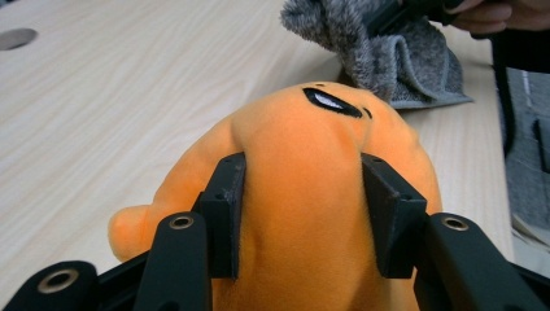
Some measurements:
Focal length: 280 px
> Out of pixel (409, 254) and pixel (532, 22), which is closer in?
pixel (409, 254)
> Who's closer to the camera, pixel (251, 246) or pixel (69, 160)?
pixel (251, 246)
> How much farther from the viewer is pixel (313, 51) than pixel (496, 220) (mm)? Leave out the unit.
123
> How far apart, point to point, are pixel (409, 254) and pixel (496, 220) (mm)? Leave out the unit.
163
> Pixel (101, 44) is how far from the camera (mm)? Leave out the unit.
315
